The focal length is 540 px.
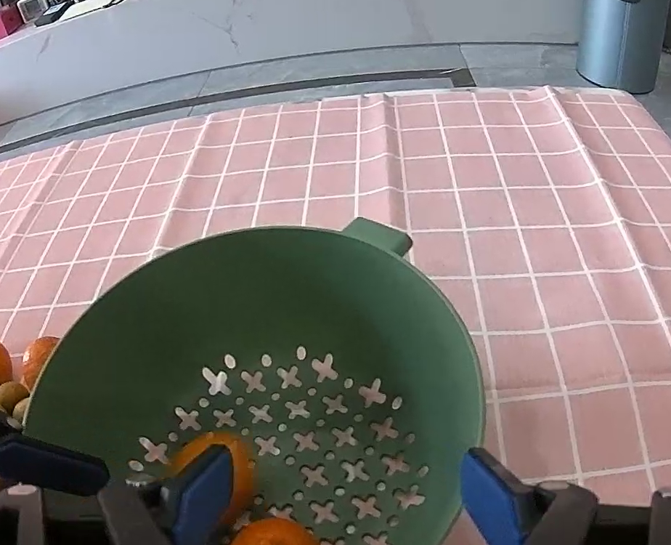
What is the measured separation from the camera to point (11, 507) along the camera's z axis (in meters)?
0.07

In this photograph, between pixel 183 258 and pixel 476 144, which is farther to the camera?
pixel 476 144

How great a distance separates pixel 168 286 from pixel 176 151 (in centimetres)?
27.6

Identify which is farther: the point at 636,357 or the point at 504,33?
the point at 504,33

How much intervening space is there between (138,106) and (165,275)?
5.073 feet

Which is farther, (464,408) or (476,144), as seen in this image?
(476,144)

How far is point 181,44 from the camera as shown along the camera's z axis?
162.8 cm

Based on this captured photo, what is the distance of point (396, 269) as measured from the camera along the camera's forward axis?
0.805ft

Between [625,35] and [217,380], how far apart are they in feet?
4.64

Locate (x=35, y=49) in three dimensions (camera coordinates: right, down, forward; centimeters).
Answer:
(-105.2, -80.8, 158.5)

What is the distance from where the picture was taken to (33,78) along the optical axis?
5.452 ft

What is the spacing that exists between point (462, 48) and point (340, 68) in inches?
15.56

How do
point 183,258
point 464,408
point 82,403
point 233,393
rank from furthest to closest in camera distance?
point 233,393
point 183,258
point 82,403
point 464,408

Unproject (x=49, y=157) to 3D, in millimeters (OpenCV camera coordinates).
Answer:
(-333, -141, 564)

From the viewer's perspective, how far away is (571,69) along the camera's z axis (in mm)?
1439

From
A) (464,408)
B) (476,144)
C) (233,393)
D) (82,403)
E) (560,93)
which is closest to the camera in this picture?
(464,408)

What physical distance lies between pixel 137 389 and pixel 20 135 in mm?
1833

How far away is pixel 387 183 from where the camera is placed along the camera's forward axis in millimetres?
420

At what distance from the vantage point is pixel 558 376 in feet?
0.92

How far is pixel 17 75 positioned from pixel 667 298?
2061mm

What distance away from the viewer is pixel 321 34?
1615 mm

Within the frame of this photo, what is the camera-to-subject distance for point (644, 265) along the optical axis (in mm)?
326

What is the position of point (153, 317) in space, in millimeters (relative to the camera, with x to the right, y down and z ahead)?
(-96, 22, 275)
